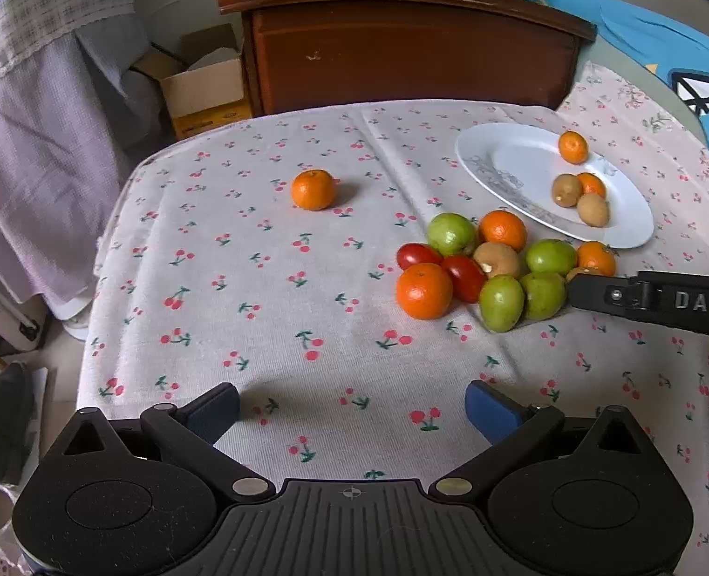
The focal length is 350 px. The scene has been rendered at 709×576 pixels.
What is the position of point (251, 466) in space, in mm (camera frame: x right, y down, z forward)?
(-44, 76, 130)

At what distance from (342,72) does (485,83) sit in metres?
0.19

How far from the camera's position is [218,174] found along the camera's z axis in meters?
0.29

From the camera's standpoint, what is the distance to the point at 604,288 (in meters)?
0.14

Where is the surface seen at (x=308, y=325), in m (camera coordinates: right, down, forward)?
(-0.024, 0.019, 0.181)

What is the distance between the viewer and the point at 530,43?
33.8 cm

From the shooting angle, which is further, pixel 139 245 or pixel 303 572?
pixel 139 245

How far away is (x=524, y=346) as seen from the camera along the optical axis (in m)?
0.17

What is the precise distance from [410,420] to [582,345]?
0.366ft

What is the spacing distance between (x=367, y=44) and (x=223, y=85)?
9.18 inches

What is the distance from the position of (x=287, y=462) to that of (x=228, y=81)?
505 mm

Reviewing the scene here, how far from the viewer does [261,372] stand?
6.35 inches

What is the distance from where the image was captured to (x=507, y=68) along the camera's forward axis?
0.37 m

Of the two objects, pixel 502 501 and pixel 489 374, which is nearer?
pixel 502 501

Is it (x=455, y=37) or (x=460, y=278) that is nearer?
(x=460, y=278)

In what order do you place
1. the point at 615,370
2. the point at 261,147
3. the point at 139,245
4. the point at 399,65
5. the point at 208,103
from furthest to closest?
the point at 208,103
the point at 399,65
the point at 261,147
the point at 139,245
the point at 615,370

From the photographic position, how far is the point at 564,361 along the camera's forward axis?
161 mm

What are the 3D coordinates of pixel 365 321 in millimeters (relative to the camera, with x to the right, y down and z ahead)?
(6, 18, 183)

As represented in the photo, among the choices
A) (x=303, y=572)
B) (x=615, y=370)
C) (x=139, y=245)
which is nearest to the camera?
(x=303, y=572)

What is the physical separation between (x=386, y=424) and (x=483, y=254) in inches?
4.26

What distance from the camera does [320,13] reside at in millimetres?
287

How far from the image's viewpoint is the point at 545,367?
159mm

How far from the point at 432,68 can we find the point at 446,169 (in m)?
0.19
